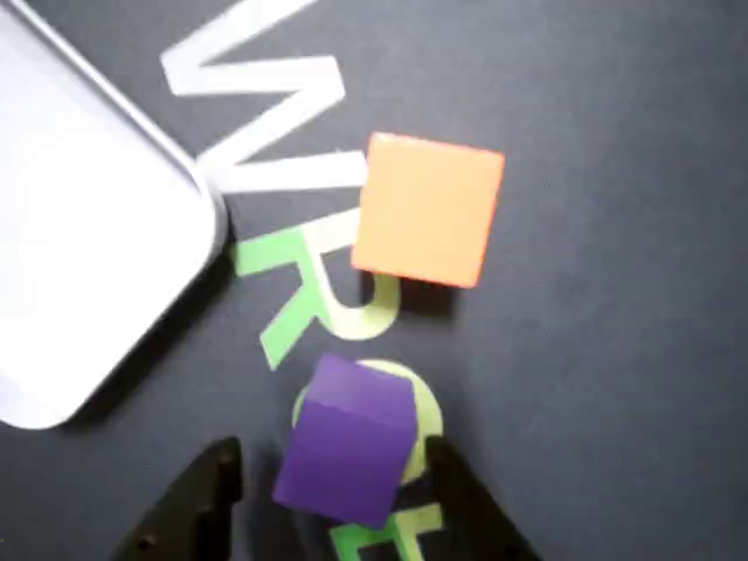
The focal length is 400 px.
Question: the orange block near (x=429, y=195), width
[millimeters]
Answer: 25 mm

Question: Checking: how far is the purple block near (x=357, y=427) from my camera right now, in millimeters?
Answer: 89 mm

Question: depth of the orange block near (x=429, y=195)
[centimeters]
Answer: 7.6 cm

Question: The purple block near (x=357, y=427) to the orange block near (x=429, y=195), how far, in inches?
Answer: 2.0 in

